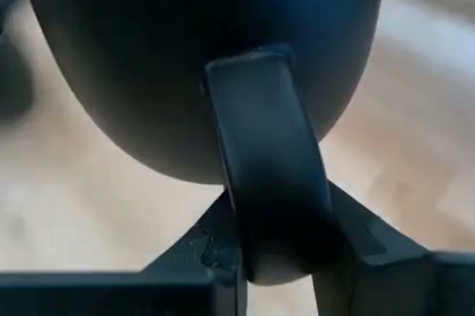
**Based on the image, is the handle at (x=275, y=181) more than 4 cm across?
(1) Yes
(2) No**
2

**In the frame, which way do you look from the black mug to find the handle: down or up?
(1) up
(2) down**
2

